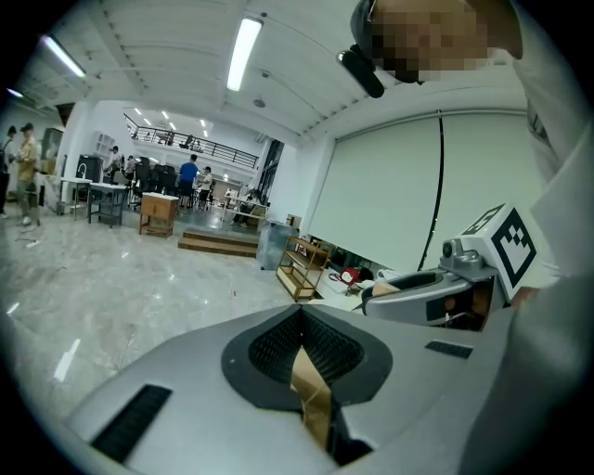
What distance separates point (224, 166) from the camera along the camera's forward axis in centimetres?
444.6

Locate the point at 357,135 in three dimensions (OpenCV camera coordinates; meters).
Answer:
(0.929, -1.545, 1.800)

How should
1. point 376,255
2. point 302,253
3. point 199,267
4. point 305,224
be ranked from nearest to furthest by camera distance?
1. point 376,255
2. point 199,267
3. point 302,253
4. point 305,224

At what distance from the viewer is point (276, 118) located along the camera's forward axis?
2.372 m

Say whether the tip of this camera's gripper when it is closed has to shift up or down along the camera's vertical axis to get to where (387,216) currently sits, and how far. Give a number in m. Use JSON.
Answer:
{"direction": "up", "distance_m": 0.259}

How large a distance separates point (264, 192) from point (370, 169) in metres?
3.995

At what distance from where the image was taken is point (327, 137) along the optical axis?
84.62 inches

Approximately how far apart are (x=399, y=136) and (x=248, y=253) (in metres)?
2.925

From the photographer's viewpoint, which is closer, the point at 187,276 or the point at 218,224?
the point at 187,276

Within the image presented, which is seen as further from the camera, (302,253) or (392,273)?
(302,253)

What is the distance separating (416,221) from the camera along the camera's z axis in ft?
3.623

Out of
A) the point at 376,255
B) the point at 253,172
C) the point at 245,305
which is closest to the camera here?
the point at 245,305

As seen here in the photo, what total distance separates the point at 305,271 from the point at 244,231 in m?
2.003

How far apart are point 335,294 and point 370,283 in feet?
1.647

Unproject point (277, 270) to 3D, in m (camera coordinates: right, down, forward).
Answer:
(-0.316, 0.536, 2.094)

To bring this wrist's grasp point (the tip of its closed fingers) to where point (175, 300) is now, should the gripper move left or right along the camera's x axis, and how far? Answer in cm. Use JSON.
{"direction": "left", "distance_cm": 110.3}

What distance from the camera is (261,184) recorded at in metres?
4.908

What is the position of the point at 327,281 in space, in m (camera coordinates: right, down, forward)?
(0.361, 0.565, 1.645)

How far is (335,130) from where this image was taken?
198.1cm

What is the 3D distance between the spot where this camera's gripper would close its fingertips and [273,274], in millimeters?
2167

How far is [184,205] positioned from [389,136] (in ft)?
17.479

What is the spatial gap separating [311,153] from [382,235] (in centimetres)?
205.2

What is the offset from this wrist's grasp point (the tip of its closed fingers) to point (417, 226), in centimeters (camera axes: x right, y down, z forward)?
(112.8, -13.6, 98.4)

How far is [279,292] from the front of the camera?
1699 mm

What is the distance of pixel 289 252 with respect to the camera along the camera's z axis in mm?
1984

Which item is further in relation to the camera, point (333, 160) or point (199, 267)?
point (333, 160)

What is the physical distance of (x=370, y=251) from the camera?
4.850 ft
